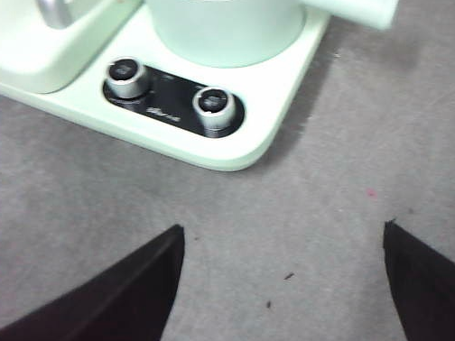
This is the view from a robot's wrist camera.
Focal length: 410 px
Q1. What's the along-axis gap between the gripper tips and the lid at (36, 57)? A rough figure will do.
A1. 24 cm.

Q2. Compute the left/right, up/down and forward/back components of the move to the mint-green cylindrical pot at (233, 23), in the hand frame. A rough figure will do.
A2. Left 4 cm / up 4 cm / forward 25 cm.

Q3. Shift needed to aim at the lid at (36, 57), excluding any forward motion? A rough figure will do.
A3. Left 21 cm / up 1 cm.

